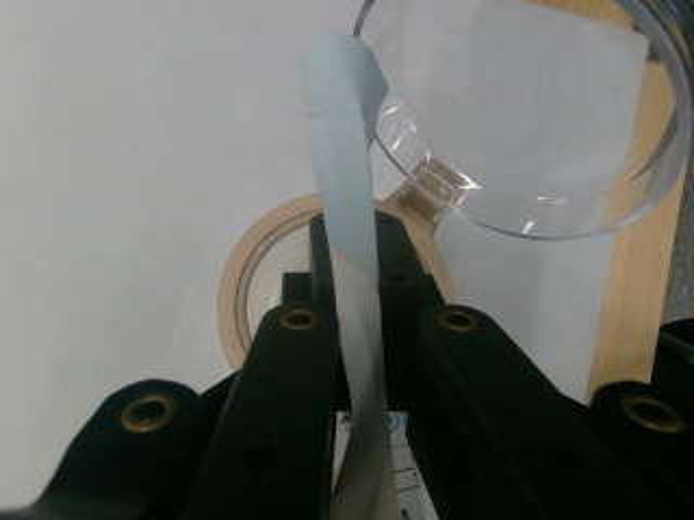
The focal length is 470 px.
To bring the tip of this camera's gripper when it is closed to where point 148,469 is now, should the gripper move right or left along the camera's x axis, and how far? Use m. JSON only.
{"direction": "left", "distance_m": 0.026}

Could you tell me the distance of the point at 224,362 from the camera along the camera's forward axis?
0.240 m

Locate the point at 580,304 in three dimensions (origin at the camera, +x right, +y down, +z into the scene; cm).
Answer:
(12.6, 2.4, 26.1)

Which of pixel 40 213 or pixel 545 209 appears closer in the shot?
pixel 545 209

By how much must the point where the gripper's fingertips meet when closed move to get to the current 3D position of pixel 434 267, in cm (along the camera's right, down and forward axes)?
(2.5, 0.0, 4.7)

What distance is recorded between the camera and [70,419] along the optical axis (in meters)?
0.229

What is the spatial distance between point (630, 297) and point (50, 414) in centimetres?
31.6

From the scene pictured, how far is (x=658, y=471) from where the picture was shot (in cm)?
5.6

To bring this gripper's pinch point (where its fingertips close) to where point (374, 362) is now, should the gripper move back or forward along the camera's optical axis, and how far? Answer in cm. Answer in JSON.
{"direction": "back", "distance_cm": 2.5}

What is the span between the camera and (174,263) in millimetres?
247

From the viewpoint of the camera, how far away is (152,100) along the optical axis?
0.855 ft

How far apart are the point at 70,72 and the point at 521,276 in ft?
0.913

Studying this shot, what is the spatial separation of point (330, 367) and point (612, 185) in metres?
0.090

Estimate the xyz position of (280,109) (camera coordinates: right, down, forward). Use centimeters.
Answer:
(-3.8, -8.6, 26.6)

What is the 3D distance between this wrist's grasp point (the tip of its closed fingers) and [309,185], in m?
0.156

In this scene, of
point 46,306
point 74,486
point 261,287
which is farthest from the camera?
point 46,306

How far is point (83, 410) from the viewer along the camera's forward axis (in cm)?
23.1

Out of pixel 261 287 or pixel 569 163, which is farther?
pixel 569 163

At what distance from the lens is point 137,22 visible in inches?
10.54

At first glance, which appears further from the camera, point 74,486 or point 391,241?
point 391,241

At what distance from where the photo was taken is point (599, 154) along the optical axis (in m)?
0.275

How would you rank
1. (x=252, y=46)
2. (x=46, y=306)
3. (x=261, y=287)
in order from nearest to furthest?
(x=261, y=287) < (x=46, y=306) < (x=252, y=46)

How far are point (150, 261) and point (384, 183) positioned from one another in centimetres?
13.4

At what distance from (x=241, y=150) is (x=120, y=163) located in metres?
0.067

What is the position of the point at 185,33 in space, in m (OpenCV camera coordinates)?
(-0.094, -0.132, 0.269)

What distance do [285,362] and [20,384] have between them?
0.231 m

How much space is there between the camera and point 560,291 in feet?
0.858
